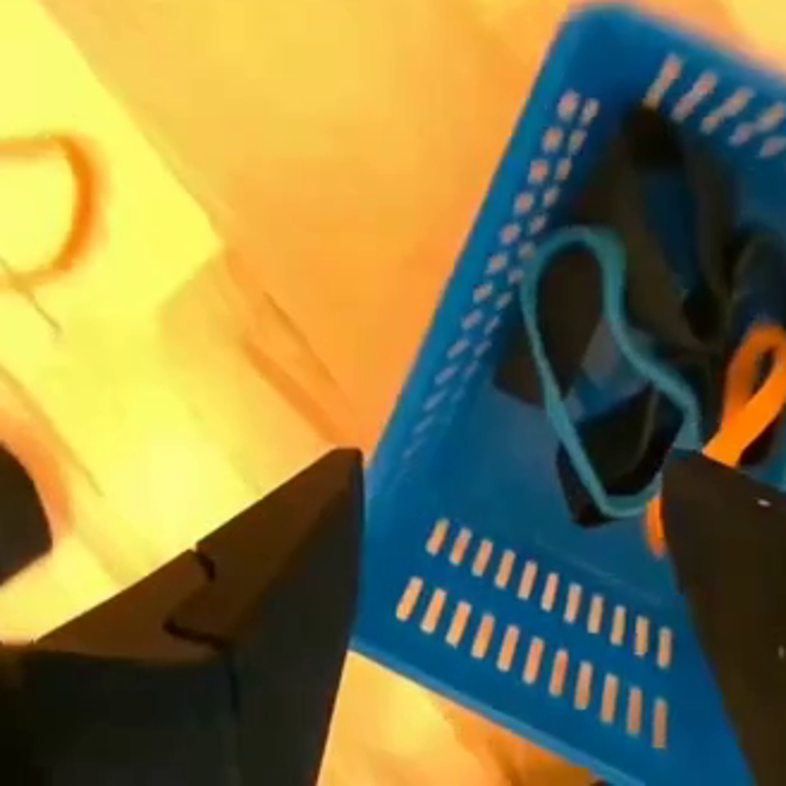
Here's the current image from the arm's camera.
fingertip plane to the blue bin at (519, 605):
80 mm
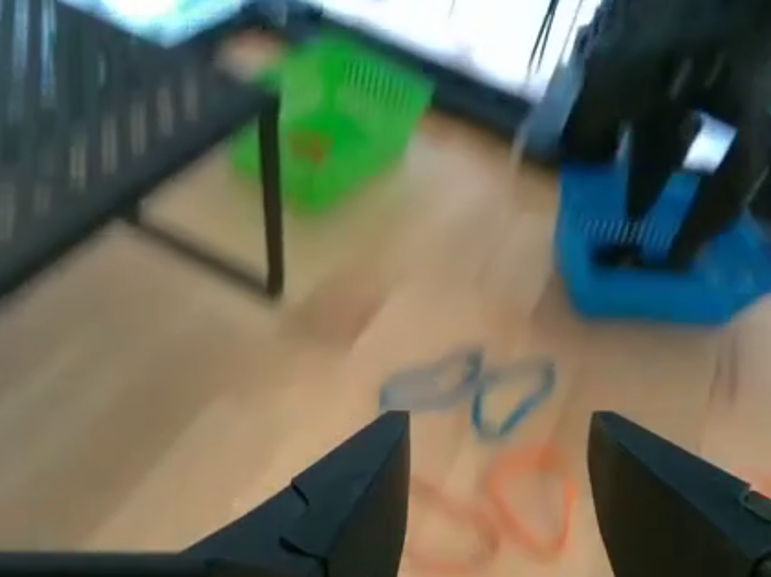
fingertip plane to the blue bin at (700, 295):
309 mm
